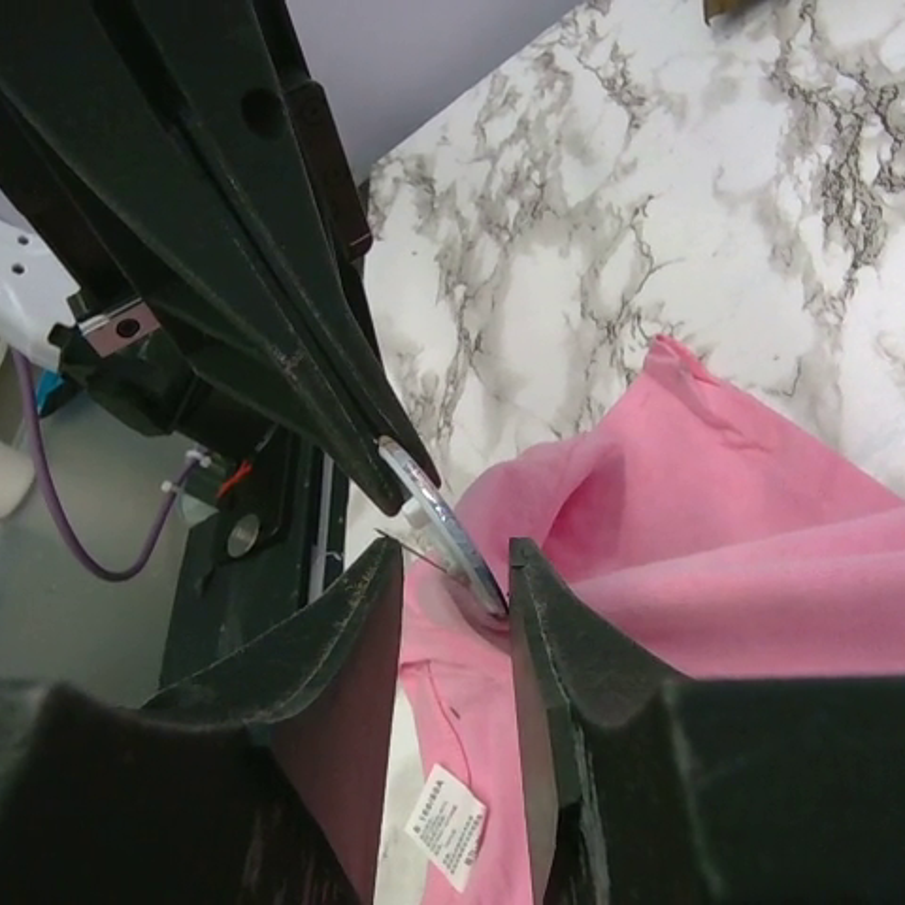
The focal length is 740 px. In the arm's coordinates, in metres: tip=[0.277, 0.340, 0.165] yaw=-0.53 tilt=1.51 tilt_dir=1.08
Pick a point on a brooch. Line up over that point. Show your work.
Brooch: pixel (438, 515)
Where the gripper would land: (453, 554)
Offset right in the image ≈ 0.004 m
Offset up in the image ≈ 0.003 m
Image right, in the arm's axes = (cos(yaw), sin(yaw)) = (cos(-0.53), sin(-0.53)) = (0.863, -0.506)
Image up, in the arm's axes = (-sin(yaw), cos(yaw)) = (0.506, 0.863)
Move = offset right × image right + offset up × image up = 0.004 × (0.863, -0.506) + 0.003 × (0.506, 0.863) = (0.005, 0.001) m
Goal = tip + move = (0.277, 0.340) + (0.005, 0.001) = (0.282, 0.341) m
Length of the move = √(0.005² + 0.001²) = 0.005 m
Already lined up (within 0.02 m)? 0.005 < 0.02, so yes
